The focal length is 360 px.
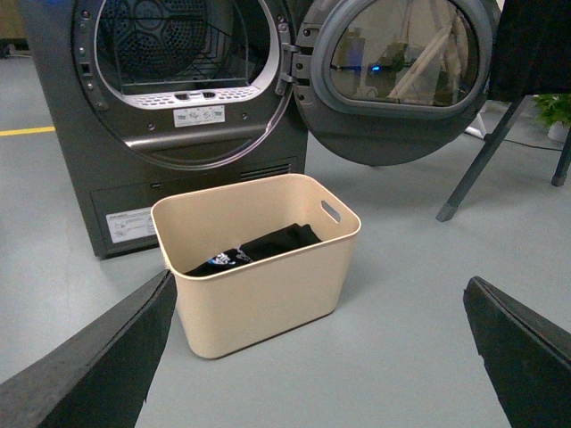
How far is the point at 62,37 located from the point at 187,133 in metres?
0.297

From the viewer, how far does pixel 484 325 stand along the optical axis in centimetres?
9.1

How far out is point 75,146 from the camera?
2.467ft

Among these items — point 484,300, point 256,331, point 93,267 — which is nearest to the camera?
point 484,300

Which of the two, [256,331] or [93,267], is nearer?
[256,331]

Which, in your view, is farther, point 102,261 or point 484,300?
point 102,261

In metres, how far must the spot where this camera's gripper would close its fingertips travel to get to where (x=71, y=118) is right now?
0.801

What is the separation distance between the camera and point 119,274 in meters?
0.859

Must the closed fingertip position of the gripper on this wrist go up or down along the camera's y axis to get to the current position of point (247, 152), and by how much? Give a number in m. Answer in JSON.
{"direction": "up", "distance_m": 0.192}

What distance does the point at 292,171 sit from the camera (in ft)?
3.313

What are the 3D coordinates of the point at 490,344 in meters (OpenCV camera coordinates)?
(0.051, 0.031, 0.089)

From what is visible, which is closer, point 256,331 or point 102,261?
point 256,331

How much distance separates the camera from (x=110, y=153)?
791mm

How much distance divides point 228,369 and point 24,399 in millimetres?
649

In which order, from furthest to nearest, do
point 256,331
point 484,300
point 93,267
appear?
point 93,267 → point 256,331 → point 484,300

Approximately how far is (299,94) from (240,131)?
0.574 ft

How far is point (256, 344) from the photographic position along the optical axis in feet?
2.319

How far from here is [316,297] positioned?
0.710 metres

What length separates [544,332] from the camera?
0.077 metres

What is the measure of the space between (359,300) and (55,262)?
751mm

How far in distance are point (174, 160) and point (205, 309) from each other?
42.3 centimetres

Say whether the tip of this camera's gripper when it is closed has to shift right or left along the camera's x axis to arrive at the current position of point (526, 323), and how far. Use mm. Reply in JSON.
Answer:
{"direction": "right", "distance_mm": 44}

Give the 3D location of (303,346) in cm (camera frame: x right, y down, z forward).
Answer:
(3.7, 25.3, 70.7)

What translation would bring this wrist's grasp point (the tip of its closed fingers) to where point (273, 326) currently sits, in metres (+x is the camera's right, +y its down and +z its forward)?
(-0.033, 0.192, 0.594)

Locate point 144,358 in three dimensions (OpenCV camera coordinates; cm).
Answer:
(-3.3, 3.3, 8.4)

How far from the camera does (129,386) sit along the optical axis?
0.078m

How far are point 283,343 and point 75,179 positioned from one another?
57.6 centimetres
